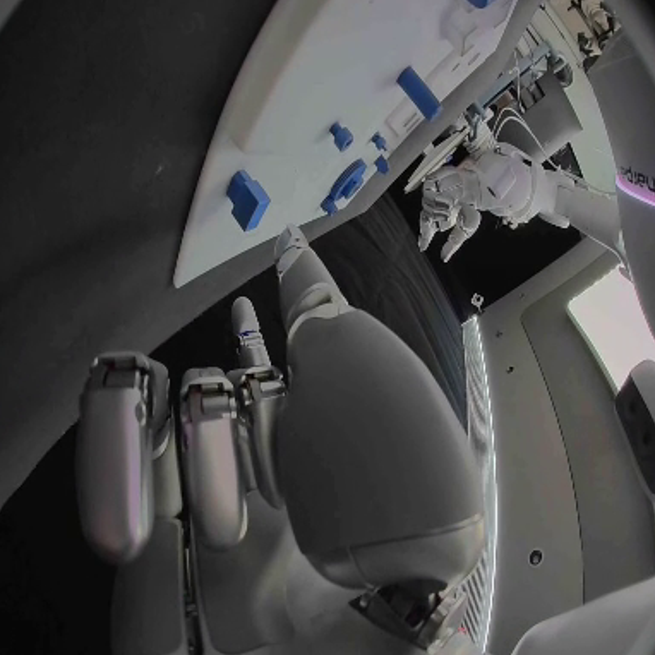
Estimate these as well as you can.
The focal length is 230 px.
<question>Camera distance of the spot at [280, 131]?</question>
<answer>About 0.109 m</answer>
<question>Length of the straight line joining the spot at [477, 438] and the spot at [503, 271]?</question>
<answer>About 2.056 m</answer>
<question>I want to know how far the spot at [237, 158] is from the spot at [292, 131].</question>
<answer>About 0.035 m</answer>
